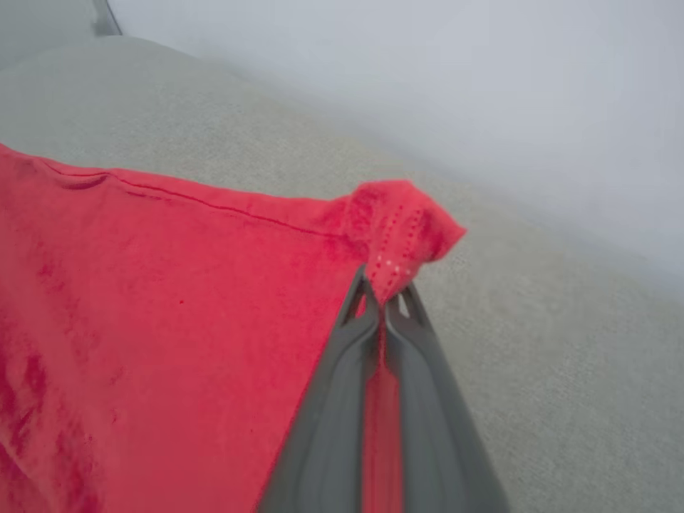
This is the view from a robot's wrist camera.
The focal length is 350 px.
**how much behind the spot at x=364, y=109 is the spot at x=80, y=22**
302 millimeters

**In this image, which is closer: the spot at x=262, y=180 or the spot at x=640, y=464?**
the spot at x=640, y=464

**Camera distance of the spot at x=650, y=154?**
373 millimeters

